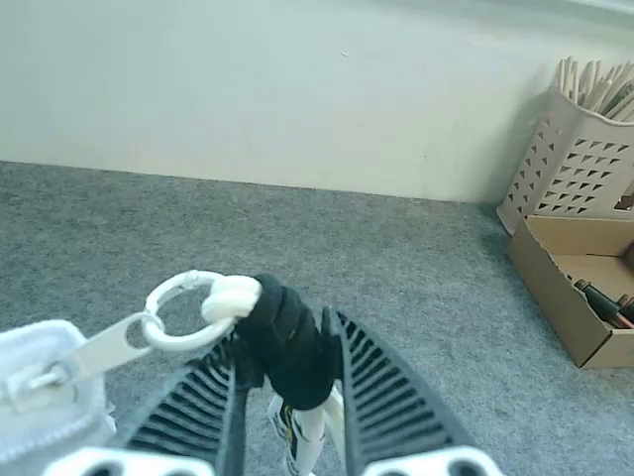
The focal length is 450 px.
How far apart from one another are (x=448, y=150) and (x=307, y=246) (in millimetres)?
226

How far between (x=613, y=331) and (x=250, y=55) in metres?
0.427

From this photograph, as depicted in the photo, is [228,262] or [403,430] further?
[228,262]

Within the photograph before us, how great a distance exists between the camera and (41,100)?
0.462 m

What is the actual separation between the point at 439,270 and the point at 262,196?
223mm

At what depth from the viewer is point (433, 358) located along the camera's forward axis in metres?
0.391

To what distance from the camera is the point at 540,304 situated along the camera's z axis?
0.467m

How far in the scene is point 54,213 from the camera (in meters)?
0.450

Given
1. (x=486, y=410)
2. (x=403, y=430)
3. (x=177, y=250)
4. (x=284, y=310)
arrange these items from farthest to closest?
(x=177, y=250) > (x=486, y=410) > (x=284, y=310) > (x=403, y=430)

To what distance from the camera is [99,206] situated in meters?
0.469

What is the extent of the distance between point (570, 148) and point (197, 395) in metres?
0.506

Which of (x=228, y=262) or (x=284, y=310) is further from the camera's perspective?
(x=228, y=262)

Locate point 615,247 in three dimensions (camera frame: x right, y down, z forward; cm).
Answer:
(36.1, 1.1, 56.5)

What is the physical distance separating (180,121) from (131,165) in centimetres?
8.5

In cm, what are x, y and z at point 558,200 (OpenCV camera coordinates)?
(27.3, -4.5, 53.5)

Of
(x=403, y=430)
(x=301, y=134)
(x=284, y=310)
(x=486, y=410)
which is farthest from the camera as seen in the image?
(x=301, y=134)

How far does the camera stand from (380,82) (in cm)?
49.6

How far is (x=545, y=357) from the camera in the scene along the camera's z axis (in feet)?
1.367

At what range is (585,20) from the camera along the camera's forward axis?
1.570 feet

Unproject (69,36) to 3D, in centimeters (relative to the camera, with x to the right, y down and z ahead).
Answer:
(-24.8, -19.3, 42.7)

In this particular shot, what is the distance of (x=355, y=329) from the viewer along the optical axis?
0.370ft

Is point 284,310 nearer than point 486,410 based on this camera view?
Yes
